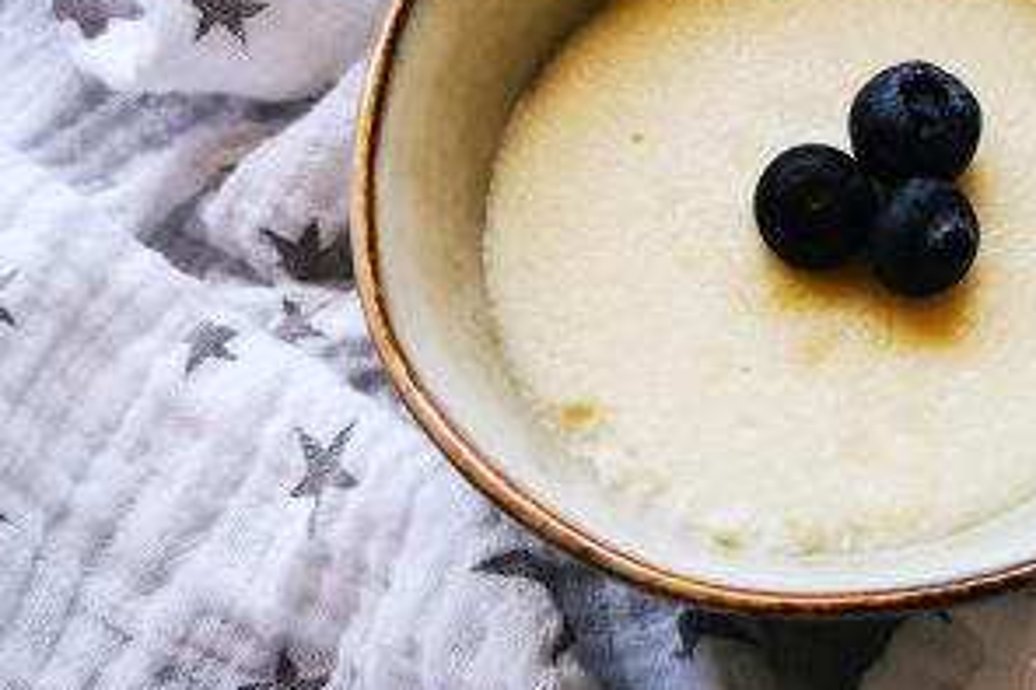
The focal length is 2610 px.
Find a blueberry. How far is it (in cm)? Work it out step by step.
Position in the image: (915, 124)
Edges: (848, 127), (978, 120)
Size in pixels = √((978 - 848)² + (127 - 120)²) = 130 px
Actual size ≈ 1.7 cm
Depth = focal length · actual size / size in pixels = 2610 · 1.7 / 130 = 34.1 cm
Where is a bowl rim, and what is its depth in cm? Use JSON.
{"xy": [834, 597], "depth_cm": 30.4}
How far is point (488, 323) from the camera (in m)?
0.343
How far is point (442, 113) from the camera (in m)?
0.344
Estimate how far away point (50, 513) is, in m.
0.365
